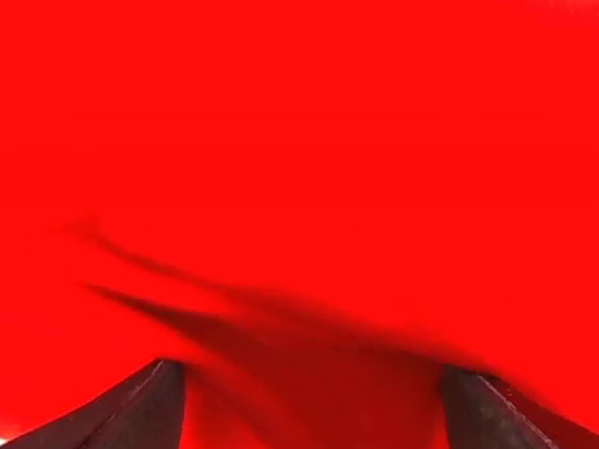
1. What is the distance between pixel (451, 142) and pixel (102, 402), measured point to point in centimeters? Format: JSON
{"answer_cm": 7.9}
2. How far are pixel (294, 25) and pixel (5, 283) from each other in centimeters? Format: JSON
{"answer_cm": 8.4}
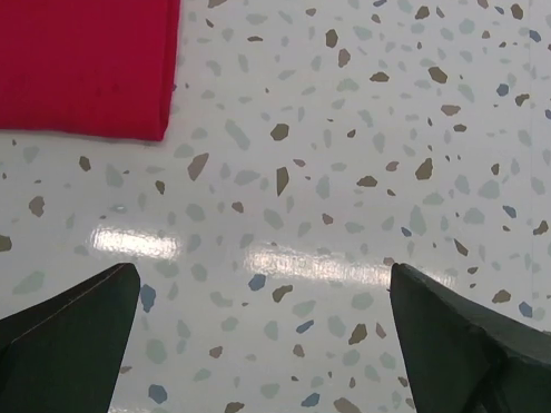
3. What is the distance between pixel (358, 118) and pixel (123, 273), measured point to point in centimeters? Format: JSON
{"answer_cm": 31.6}
4. How far are pixel (94, 91) and pixel (158, 399) from each other in centimeters? Format: JSON
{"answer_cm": 24.8}
